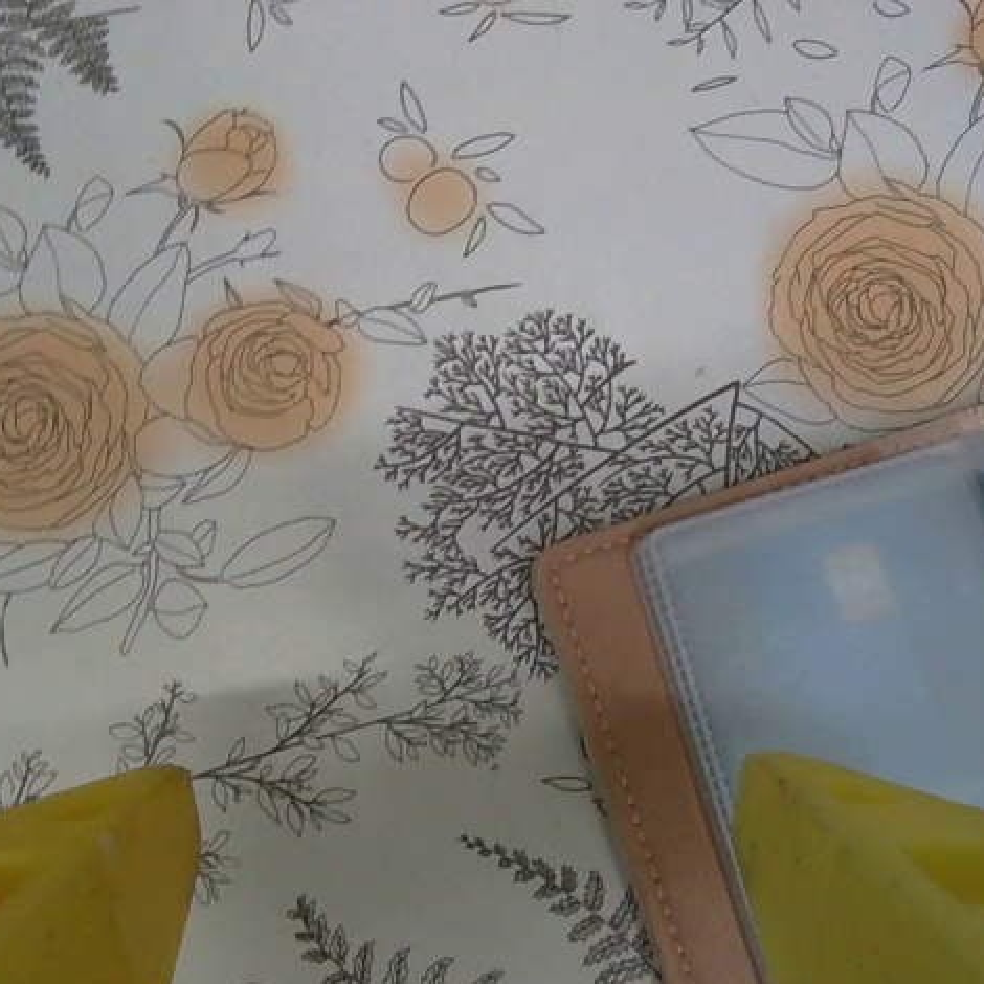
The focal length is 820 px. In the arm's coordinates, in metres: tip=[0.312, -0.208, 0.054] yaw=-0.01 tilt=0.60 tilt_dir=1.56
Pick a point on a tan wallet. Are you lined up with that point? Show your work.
Tan wallet: at (641, 721)
Where the gripper would land, going straight down: (465, 751)
Offset right in the image: about 0.027 m
Offset up in the image: about 0.005 m
Image right, in the arm's axes = (cos(yaw), sin(yaw)) = (cos(-0.01), sin(-0.01)) = (1.000, -0.010)
Image up, in the arm's axes = (-sin(yaw), cos(yaw)) = (0.010, 1.000)
Move = offset right * image right + offset up * image up = 0.027 * (1.000, -0.010) + 0.005 * (0.010, 1.000) = (0.027, 0.005) m
Target = tip + move = (0.312, -0.208) + (0.027, 0.005) = (0.339, -0.203) m
Length of the move = sqrt(0.027^2 + 0.005^2) = 0.027 m
Lined up (within 0.02 m)? 0.027 >= 0.02, so no
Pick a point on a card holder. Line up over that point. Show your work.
Card holder: at (884, 608)
Where the gripper would land, going straight down: (465, 751)
Offset right in the image: about 0.064 m
Offset up in the image: about 0.022 m
Image right, in the arm's axes = (cos(yaw), sin(yaw)) = (cos(-0.01), sin(-0.01)) = (1.000, -0.010)
Image up, in the arm's axes = (-sin(yaw), cos(yaw)) = (0.010, 1.000)
Move = offset right * image right + offset up * image up = 0.064 * (1.000, -0.010) + 0.022 * (0.010, 1.000) = (0.064, 0.021) m
Target = tip + move = (0.312, -0.208) + (0.064, 0.021) = (0.376, -0.187) m
Length of the move = sqrt(0.064^2 + 0.021^2) = 0.067 m
Lined up before the move (within 0.02 m)? 0.067 >= 0.02, so no
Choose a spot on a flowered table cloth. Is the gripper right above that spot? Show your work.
Flowered table cloth: at (222, 329)
Where the gripper would land, going straight down: (465, 751)
Offset right in the image: about -0.040 m
Offset up in the image: about 0.072 m
Image right, in the arm's axes = (cos(yaw), sin(yaw)) = (cos(-0.01), sin(-0.01)) = (1.000, -0.010)
Image up, in the arm's axes = (-sin(yaw), cos(yaw)) = (0.010, 1.000)
Move = offset right * image right + offset up * image up = -0.040 * (1.000, -0.010) + 0.072 * (0.010, 1.000) = (-0.039, 0.072) m
Target = tip + move = (0.312, -0.208) + (-0.039, 0.072) = (0.273, -0.136) m
Length of the move = sqrt((-0.039)^2 + 0.072^2) = 0.082 m
Lined up (within 0.02 m)? 0.082 >= 0.02, so no
